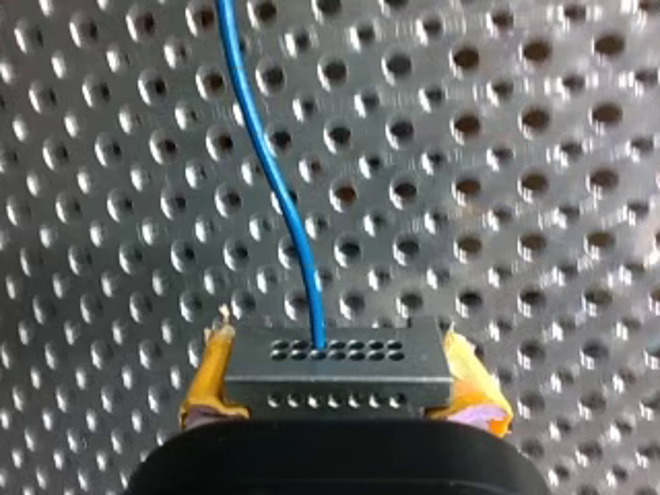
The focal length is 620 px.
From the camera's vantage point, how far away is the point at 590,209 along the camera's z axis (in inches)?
7.69

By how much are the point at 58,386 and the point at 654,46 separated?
24.2 cm

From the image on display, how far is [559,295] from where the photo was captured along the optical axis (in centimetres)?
20.5

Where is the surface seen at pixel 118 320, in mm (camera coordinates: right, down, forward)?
(-80, 28, 236)

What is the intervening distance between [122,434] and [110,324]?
50 mm

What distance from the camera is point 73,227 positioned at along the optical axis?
0.226 meters

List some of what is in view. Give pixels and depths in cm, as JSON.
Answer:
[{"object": "connector", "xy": [339, 374], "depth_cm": 10.7}]

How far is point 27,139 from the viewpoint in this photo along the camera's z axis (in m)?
0.219

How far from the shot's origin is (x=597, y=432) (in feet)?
0.717

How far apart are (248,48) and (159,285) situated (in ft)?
0.300

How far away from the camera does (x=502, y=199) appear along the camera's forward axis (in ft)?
0.652

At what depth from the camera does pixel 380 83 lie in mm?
194

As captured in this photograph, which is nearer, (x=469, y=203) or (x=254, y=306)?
(x=469, y=203)

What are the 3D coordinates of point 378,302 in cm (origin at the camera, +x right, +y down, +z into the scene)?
(1.7, 1.9, 21.6)

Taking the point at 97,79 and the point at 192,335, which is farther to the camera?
the point at 192,335

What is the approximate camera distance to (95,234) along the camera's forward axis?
22.7 cm

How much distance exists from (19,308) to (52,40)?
102mm

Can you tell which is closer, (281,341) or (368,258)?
(281,341)
